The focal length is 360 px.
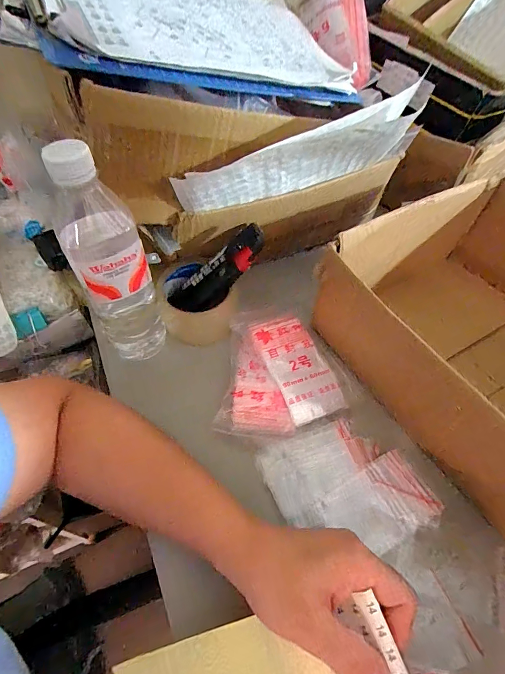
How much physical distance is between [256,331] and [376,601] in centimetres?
25.9

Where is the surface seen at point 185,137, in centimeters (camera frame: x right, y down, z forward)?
(-5.8, -17.2, 31.4)

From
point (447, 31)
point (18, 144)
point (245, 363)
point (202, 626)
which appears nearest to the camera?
point (202, 626)

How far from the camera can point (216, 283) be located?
408 millimetres

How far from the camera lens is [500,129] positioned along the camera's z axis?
17.94 inches

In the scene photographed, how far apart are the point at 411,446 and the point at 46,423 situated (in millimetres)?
332

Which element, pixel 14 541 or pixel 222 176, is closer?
pixel 222 176

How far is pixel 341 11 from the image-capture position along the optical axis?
0.47 metres

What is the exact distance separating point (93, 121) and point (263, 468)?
328 millimetres

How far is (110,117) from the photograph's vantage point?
11.16 inches

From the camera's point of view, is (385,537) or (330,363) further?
(330,363)

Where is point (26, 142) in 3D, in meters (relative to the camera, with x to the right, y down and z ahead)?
(-0.292, -0.250, 0.460)

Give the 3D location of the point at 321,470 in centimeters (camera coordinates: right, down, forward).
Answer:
(6.3, 12.4, 34.1)

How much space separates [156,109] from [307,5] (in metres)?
0.38

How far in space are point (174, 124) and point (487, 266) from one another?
411mm

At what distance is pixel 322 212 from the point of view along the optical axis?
0.46m

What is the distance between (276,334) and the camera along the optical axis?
406 mm

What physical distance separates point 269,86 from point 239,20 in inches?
5.63

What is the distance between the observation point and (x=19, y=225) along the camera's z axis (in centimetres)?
48.6

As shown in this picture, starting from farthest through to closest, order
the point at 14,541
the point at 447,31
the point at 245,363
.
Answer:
the point at 14,541 > the point at 447,31 > the point at 245,363

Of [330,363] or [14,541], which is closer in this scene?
[330,363]

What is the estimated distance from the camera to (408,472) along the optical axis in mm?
339

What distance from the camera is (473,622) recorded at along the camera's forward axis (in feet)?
0.93
